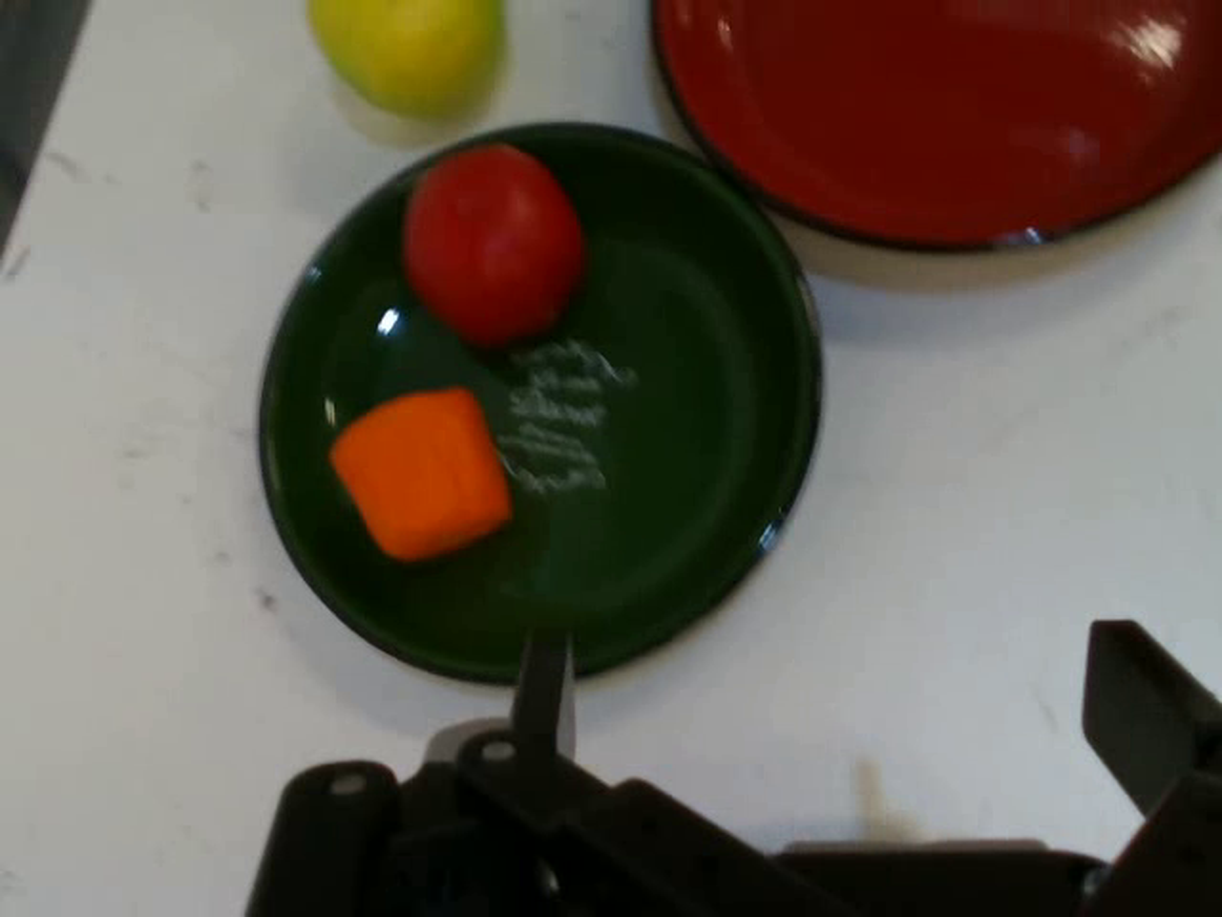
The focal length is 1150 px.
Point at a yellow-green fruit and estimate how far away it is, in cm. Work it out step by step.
Position in the image: (417, 58)
Edges: (329, 59), (497, 59)
Span in the image = 497 - 329 = 168 px
Actual span ≈ 6.8 cm
Distance = focal length · actual span / span in the image = 1150 · 6.8 / 168 = 46.5 cm
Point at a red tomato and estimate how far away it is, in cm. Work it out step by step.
Position in the image: (493, 247)
Edges: (425, 176), (560, 311)
Span in the image = √((560 - 425)² + (311 - 176)²) = 191 px
Actual span ≈ 7.2 cm
Distance = focal length · actual span / span in the image = 1150 · 7.2 / 191 = 43.4 cm
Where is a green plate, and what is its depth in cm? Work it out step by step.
Position in the image: (655, 425)
Edges: (262, 403), (820, 403)
Span in the image = 820 - 262 = 558 px
Actual span ≈ 22.2 cm
Distance = focal length · actual span / span in the image = 1150 · 22.2 / 558 = 45.8 cm
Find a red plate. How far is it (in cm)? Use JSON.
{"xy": [892, 123], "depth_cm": 46.1}
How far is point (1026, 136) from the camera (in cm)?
44.7
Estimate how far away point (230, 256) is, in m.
0.525
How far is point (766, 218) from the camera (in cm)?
43.8
